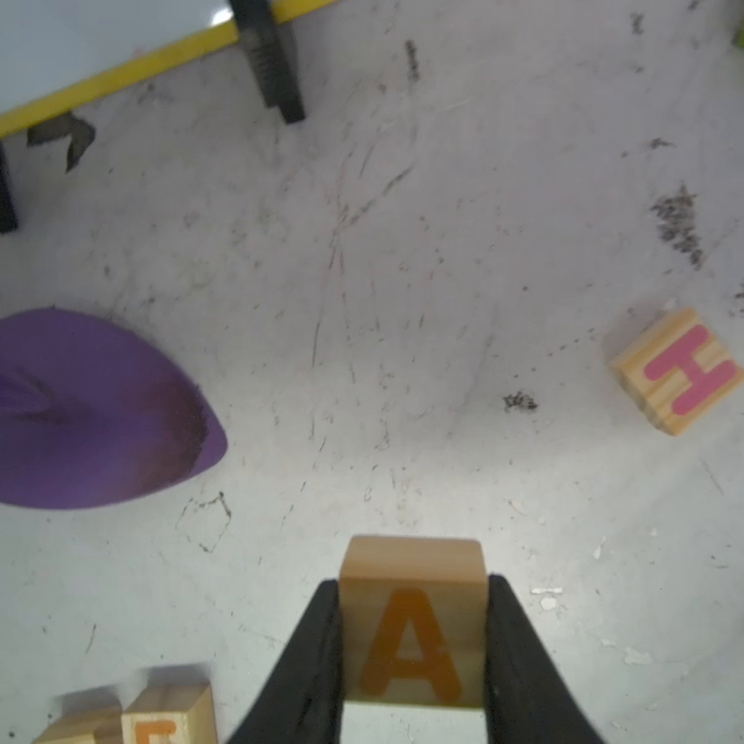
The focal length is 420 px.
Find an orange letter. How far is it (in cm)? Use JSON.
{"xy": [410, 608], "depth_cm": 8.3}
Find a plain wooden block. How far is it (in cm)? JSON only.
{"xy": [674, 370], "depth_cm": 13.9}
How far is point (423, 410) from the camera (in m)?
0.165
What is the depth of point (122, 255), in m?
0.181
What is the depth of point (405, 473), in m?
0.166
